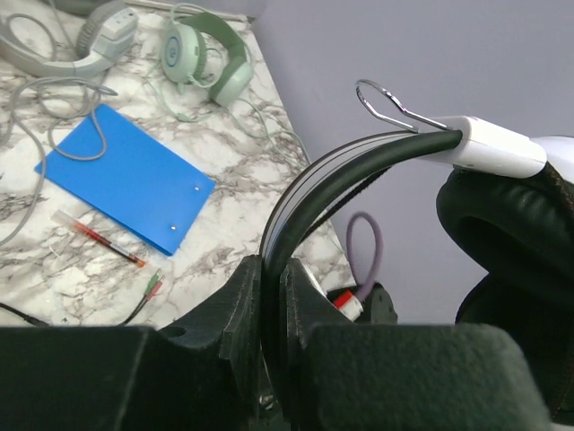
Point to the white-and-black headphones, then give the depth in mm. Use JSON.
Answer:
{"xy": [495, 151], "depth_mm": 127}

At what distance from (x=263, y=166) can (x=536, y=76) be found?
520 mm

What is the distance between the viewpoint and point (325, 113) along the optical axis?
33.35 inches

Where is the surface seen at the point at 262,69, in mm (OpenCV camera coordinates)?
(-68, -369, 860)

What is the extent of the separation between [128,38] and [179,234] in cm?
32.6

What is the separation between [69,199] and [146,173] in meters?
0.121

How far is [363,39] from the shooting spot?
29.04 inches

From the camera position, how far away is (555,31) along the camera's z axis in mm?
535

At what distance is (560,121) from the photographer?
21.99 inches

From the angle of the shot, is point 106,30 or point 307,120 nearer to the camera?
point 106,30

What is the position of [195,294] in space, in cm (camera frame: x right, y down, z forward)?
(-16.0, 12.6, 59.7)

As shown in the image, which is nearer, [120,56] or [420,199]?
[120,56]

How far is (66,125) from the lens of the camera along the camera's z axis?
20.89 inches

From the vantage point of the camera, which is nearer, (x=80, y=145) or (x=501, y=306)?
(x=501, y=306)

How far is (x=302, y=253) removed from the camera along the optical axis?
786 millimetres

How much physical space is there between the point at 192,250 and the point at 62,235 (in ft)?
0.647

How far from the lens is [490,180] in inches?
5.75

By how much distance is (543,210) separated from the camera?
0.136 meters

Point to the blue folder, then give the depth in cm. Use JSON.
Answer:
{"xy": [126, 180], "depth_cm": 55.8}
